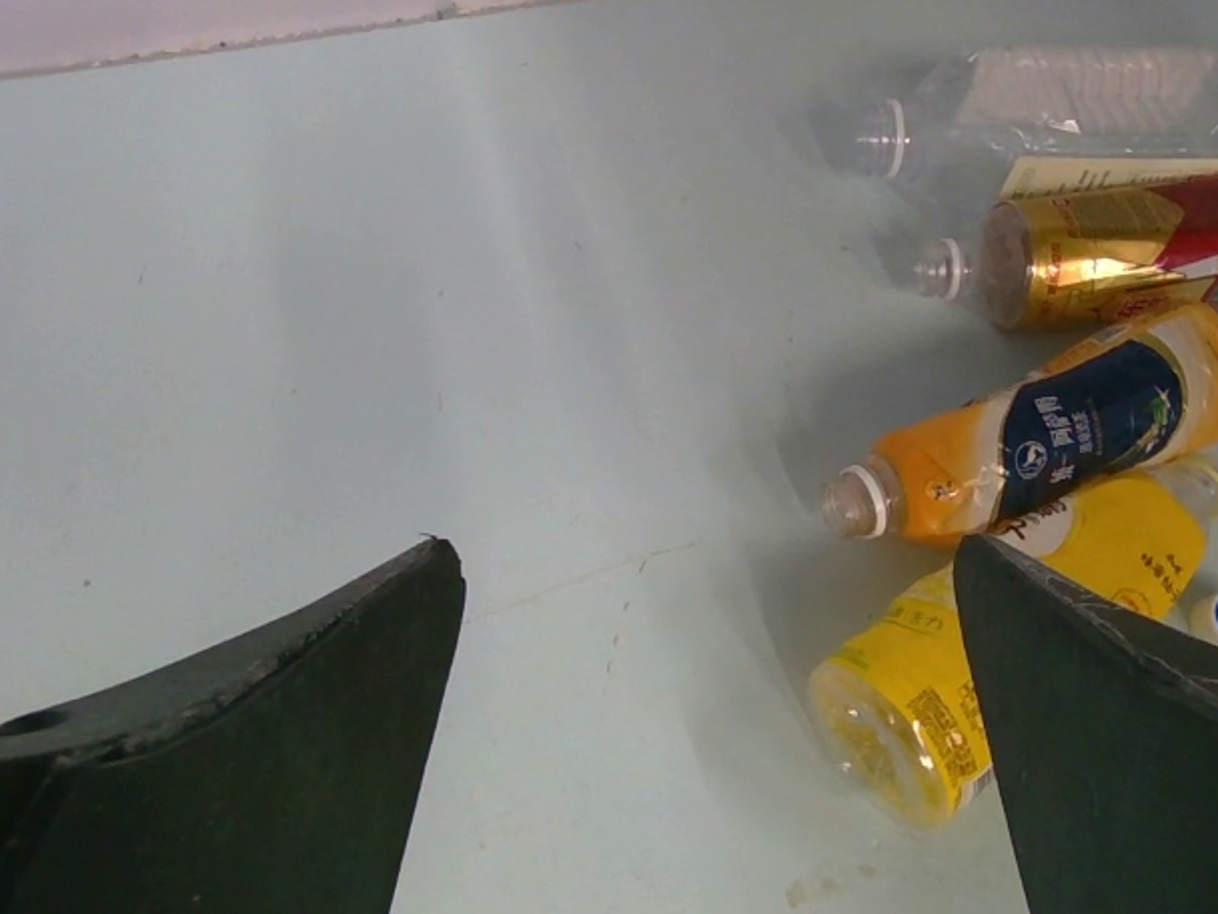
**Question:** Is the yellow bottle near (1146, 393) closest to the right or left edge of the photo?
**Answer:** right

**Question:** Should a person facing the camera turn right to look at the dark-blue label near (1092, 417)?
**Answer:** no

